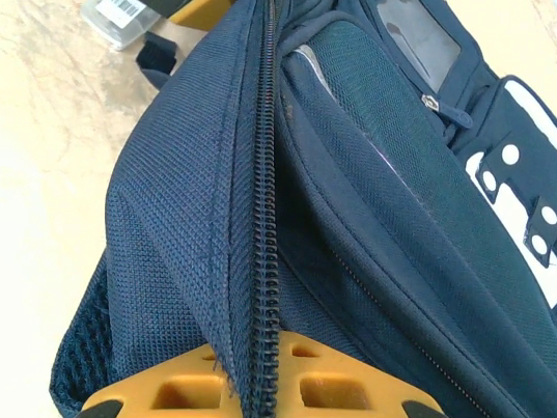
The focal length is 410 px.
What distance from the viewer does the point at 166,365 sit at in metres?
0.074

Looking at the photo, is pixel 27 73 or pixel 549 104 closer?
pixel 27 73

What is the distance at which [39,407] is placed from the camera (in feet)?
0.793

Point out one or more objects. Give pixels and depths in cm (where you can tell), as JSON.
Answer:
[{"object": "backpack", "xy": [345, 135]}, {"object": "barcoded packet", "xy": [124, 7], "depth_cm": 30.1}]

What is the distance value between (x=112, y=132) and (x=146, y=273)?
23.4cm

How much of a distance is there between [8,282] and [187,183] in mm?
232

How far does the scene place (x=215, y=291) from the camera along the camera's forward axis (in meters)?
0.071

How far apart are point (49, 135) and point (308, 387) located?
0.918ft

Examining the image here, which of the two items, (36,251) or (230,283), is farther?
(36,251)

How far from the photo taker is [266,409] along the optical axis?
6.0cm

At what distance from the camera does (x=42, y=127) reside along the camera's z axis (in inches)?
10.99

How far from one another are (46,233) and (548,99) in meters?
0.506

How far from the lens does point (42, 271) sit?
0.259m

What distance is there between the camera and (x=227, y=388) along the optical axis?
6.8cm

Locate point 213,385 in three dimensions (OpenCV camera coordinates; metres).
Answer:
(-0.012, 0.031, 0.071)

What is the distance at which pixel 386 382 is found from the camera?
0.228 feet

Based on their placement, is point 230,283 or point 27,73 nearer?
point 230,283

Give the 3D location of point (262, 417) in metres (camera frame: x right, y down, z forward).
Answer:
(-0.002, 0.031, 0.059)
